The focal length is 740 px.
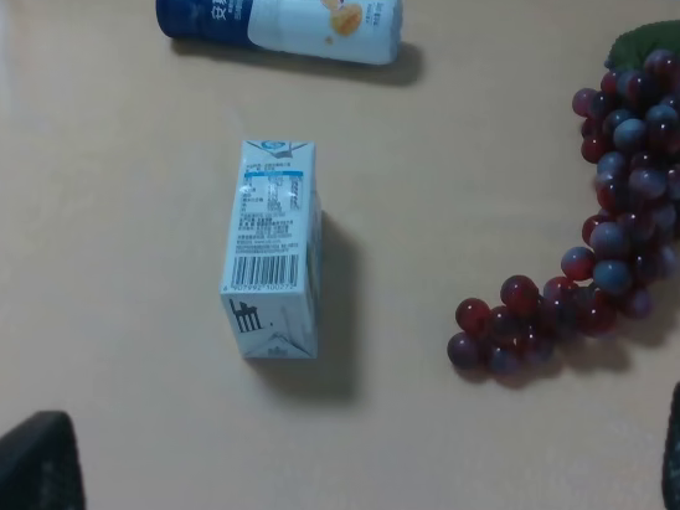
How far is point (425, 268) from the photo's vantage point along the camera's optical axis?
439 mm

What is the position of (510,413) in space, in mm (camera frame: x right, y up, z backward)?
(86, -80, -380)

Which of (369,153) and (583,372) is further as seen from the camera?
(369,153)

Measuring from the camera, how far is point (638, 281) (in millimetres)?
394

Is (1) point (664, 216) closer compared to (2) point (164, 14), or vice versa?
(1) point (664, 216)

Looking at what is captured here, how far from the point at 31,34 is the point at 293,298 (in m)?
0.379

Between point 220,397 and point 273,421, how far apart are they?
0.103ft

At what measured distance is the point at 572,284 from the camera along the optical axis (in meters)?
0.403

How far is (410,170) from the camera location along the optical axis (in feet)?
1.607

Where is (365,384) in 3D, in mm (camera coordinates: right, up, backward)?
(13, -68, -392)

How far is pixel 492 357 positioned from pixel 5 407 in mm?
252

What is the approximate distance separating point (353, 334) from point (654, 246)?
167mm

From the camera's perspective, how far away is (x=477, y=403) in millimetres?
384

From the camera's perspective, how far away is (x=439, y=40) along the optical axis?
578mm

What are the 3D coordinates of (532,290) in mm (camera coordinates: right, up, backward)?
(100, -19, -389)

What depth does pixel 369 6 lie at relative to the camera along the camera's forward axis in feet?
1.704

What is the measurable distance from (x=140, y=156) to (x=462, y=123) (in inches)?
8.70

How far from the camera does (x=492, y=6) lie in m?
0.604

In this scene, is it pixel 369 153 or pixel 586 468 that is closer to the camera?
pixel 586 468

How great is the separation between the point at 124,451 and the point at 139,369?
46 mm

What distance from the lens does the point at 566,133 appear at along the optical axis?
50.9 centimetres
